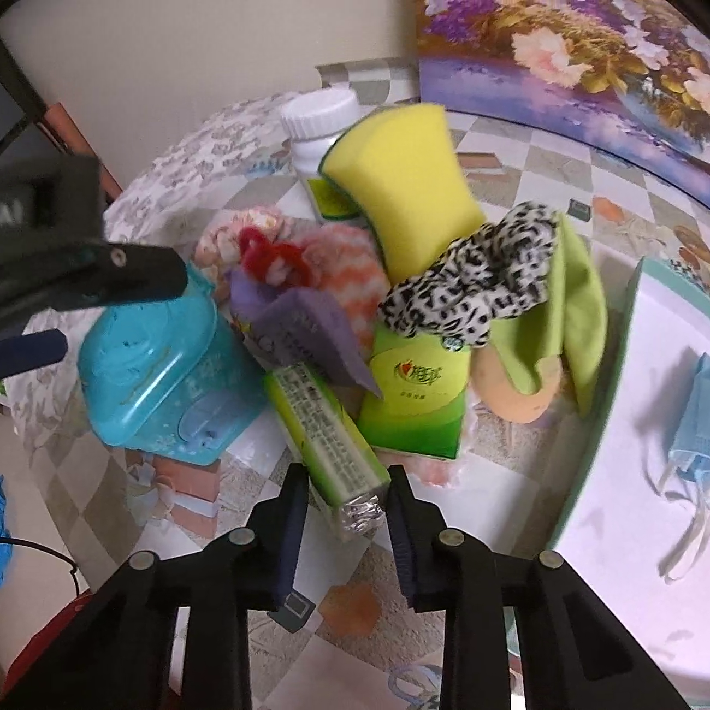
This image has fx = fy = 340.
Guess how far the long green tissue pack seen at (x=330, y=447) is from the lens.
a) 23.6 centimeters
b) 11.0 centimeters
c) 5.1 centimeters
b) 11.0 centimeters
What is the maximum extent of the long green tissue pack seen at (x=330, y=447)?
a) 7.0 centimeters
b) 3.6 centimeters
a) 7.0 centimeters
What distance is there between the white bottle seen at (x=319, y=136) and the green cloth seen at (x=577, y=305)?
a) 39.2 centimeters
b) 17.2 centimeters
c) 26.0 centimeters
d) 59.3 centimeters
b) 17.2 centimeters
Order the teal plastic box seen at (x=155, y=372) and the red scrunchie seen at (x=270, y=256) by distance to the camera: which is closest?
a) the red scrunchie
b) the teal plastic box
b) the teal plastic box
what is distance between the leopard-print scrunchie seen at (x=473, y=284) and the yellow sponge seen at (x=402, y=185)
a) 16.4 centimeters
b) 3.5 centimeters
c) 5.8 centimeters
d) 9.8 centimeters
c) 5.8 centimeters
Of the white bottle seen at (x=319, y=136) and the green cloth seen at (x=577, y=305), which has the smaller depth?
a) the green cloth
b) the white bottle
a) the green cloth
